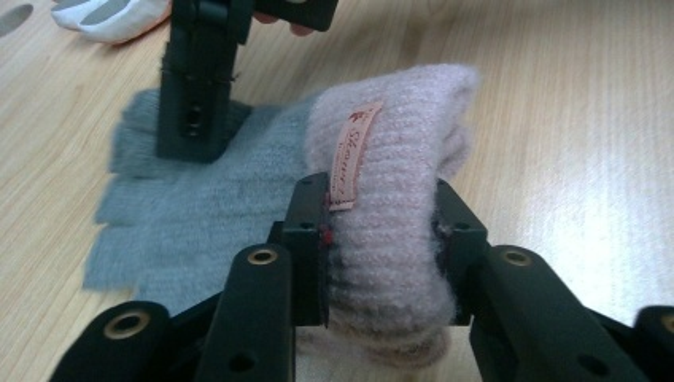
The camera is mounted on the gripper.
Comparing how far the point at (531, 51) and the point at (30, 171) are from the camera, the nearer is the point at (531, 51).
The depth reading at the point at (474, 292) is 3 inches.
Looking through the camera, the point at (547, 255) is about 4 inches away.
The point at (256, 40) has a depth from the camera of 8 inches.
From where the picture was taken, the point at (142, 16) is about 9 inches away.
